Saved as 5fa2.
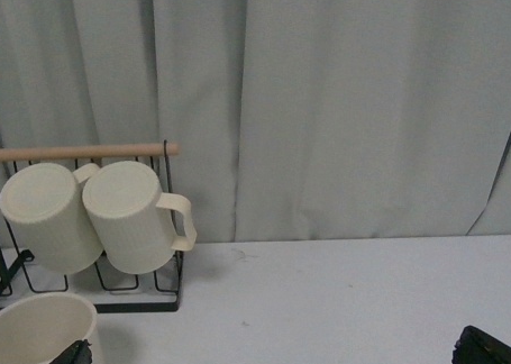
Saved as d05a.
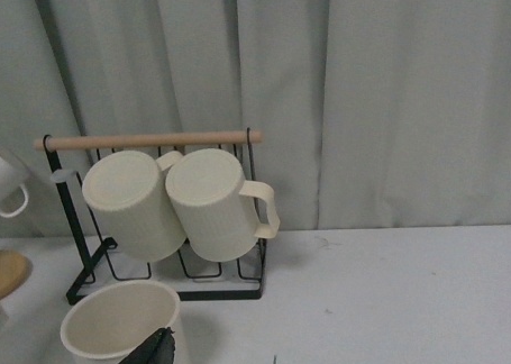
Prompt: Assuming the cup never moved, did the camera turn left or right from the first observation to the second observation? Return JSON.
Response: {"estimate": "left"}

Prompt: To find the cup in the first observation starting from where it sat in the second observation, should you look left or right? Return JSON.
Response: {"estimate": "left"}

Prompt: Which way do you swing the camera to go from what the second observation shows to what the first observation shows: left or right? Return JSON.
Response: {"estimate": "right"}

